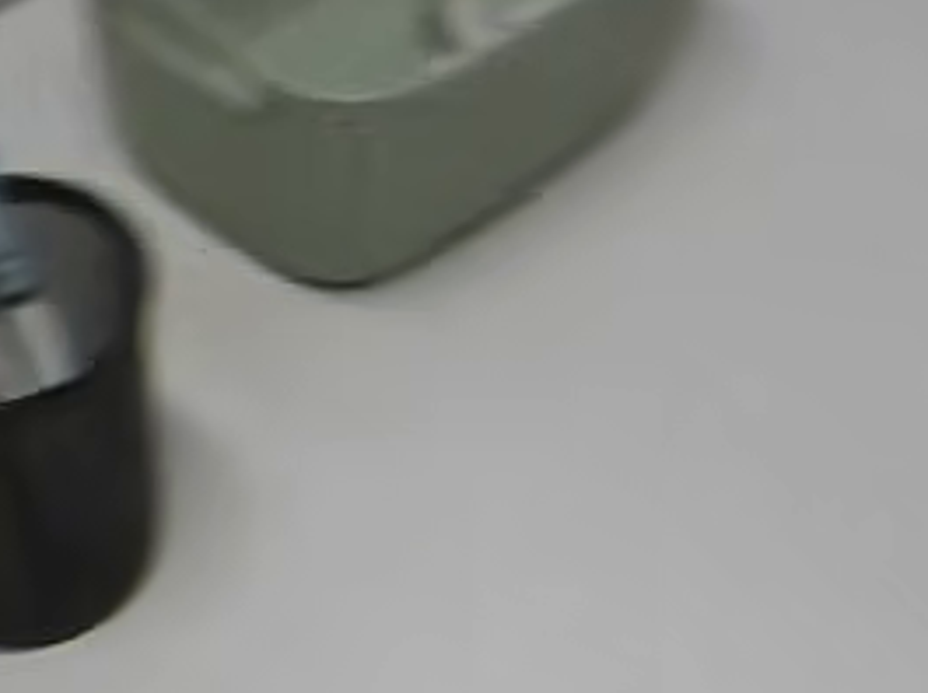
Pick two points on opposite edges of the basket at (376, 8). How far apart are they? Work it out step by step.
Real size ≈ 19.0 cm
Edge pixels: (103, 42), (674, 42)
Size in pixels = 674 - 103 = 571 px
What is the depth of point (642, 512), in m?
0.506
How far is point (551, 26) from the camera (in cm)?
51.5
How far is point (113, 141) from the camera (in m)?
0.608
